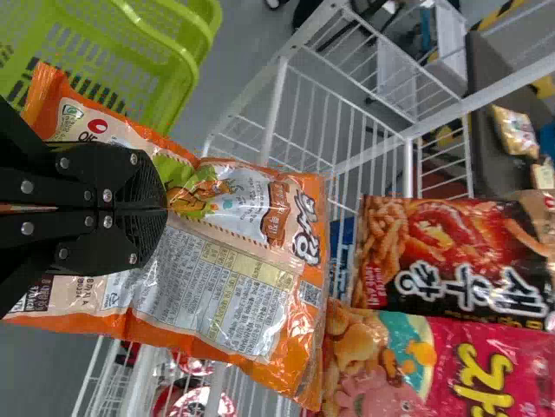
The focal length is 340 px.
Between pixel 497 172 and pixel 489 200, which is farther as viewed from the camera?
pixel 497 172

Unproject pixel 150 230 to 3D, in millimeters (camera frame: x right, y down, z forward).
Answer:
(-60, 11, 157)

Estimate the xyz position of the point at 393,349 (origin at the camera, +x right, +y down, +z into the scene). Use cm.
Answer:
(10.5, 13.4, 31.9)

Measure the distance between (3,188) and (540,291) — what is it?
15.92 inches

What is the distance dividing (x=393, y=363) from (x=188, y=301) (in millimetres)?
222

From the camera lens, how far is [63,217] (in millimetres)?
107

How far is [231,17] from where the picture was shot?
68.09 inches

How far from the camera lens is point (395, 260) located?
0.38m

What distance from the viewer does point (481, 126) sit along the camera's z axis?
1.17 meters

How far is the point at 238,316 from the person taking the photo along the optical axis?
0.608 feet

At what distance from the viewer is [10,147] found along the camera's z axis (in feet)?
0.31

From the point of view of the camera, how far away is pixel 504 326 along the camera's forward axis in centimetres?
31.9

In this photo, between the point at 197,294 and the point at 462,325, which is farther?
the point at 462,325

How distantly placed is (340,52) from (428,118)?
5.992 feet

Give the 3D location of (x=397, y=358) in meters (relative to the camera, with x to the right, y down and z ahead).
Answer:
(0.107, 0.140, 0.313)

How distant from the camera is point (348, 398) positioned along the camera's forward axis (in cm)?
31.3

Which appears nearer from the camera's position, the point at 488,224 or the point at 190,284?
the point at 190,284

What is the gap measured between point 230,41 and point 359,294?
5.335 feet

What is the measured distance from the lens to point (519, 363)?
300 mm

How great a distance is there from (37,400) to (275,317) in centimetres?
113.9

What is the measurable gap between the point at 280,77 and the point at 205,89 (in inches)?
47.73

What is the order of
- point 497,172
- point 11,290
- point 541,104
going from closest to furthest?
point 11,290 < point 497,172 < point 541,104

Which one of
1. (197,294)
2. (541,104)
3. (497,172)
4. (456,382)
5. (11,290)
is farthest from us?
(541,104)
